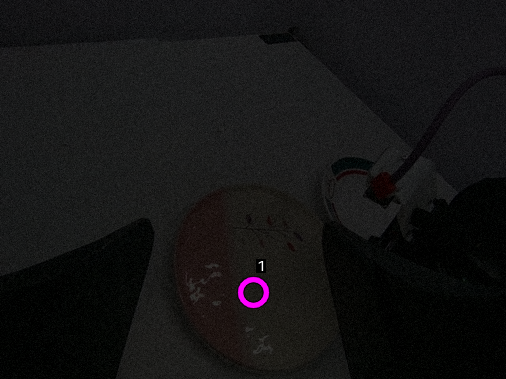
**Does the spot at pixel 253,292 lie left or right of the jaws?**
right

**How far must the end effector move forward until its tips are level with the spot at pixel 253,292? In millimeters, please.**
44

